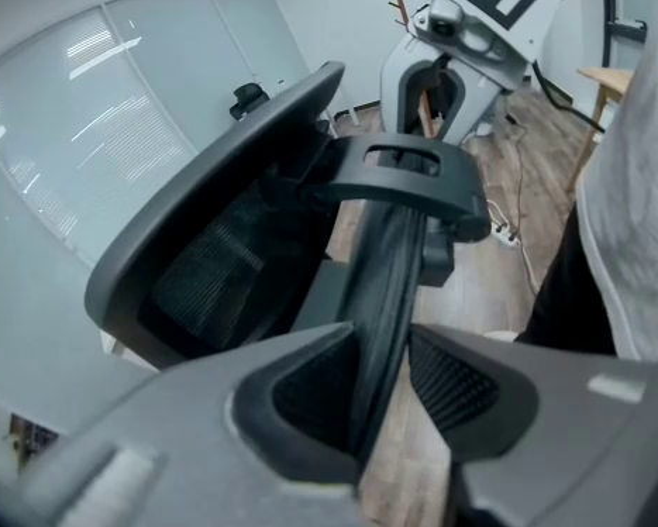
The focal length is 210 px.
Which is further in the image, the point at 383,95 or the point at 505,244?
the point at 505,244

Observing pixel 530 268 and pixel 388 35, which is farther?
pixel 388 35

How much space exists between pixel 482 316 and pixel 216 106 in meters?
2.756

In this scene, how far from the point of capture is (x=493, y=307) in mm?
877

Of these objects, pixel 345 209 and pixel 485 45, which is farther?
pixel 345 209

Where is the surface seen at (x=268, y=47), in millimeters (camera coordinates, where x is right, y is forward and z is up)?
(-957, 1928, 2743)

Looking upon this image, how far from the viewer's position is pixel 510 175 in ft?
3.751

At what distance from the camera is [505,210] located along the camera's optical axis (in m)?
1.062

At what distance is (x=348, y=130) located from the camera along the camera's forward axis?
9.146 ft

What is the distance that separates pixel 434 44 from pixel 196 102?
2.348 m

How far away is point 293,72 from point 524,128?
314.0 cm

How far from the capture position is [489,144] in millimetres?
1395

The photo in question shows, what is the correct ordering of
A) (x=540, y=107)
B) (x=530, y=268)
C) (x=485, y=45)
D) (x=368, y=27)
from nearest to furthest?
1. (x=485, y=45)
2. (x=530, y=268)
3. (x=540, y=107)
4. (x=368, y=27)

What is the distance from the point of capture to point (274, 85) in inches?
85.79

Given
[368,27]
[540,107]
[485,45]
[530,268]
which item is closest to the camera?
[485,45]

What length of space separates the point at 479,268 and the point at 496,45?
118.9 centimetres

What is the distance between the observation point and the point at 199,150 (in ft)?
5.523

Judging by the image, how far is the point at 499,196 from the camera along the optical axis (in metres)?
1.128

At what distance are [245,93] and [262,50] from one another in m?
0.973

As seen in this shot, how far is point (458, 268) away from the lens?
1077 mm

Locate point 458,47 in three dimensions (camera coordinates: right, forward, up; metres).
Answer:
(0.092, 0.089, 0.163)

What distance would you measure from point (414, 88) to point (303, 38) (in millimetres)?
3821

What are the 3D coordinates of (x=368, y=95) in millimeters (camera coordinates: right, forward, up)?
(542, 2698, 2687)
